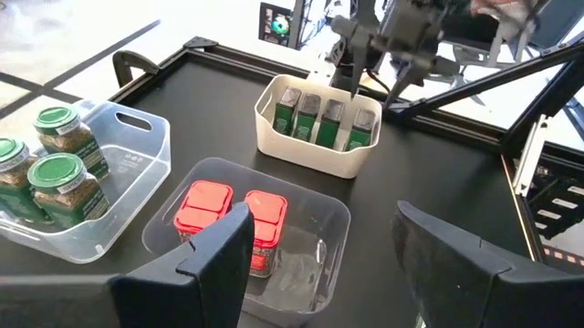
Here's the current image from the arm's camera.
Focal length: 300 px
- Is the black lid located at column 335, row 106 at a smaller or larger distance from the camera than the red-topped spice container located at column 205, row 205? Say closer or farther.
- farther
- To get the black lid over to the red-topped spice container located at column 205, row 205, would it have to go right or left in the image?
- left
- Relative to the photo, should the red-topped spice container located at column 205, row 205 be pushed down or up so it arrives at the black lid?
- up
